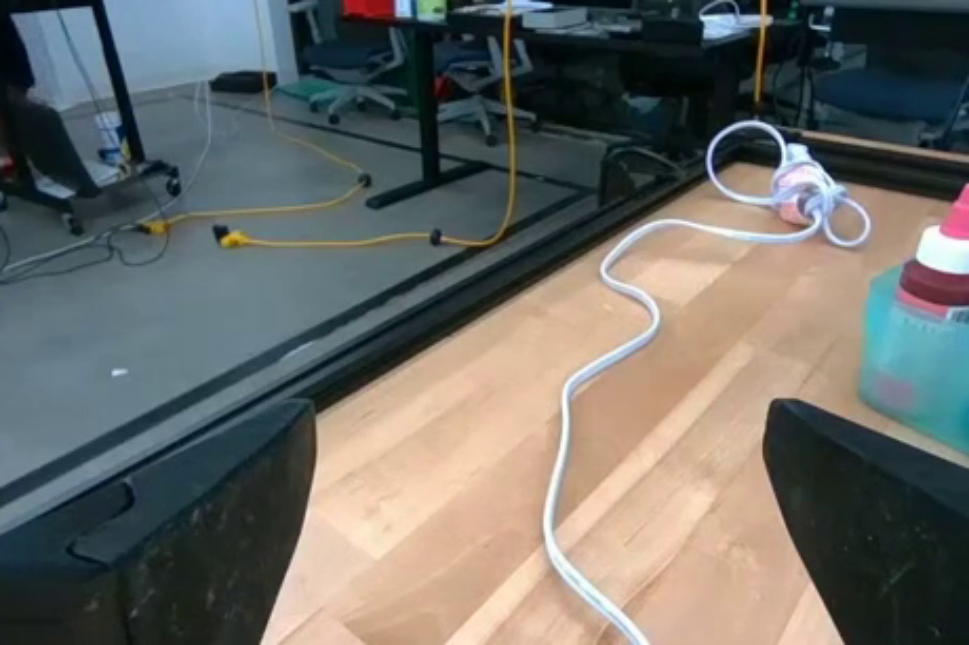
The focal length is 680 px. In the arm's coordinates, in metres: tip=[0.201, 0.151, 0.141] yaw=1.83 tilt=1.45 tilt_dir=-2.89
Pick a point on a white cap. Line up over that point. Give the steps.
White cap: pixel (953, 256)
Where the gripper would land: below the picture
Gap right in the picture ≈ 0.210 m
Gap up in the picture ≈ 0.206 m
Picture right, in the arm's axes = (cos(yaw), sin(yaw)) = (cos(1.83), sin(1.83)) = (-0.256, 0.967)
Picture up, in the arm's axes = (-sin(yaw), cos(yaw)) = (-0.967, -0.256)
Move = gap right * picture right + gap up * picture up = 0.210 * (-0.256, 0.967) + 0.206 * (-0.967, -0.256) = (-0.253, 0.150) m
Target = tip + move = (0.201, 0.151) + (-0.253, 0.150) = (-0.052, 0.301) m
Length of the move = sqrt((-0.253)^2 + 0.150^2) = 0.294 m
Lined up to begin with (within 0.02 m)? 0.294 >= 0.02, so no
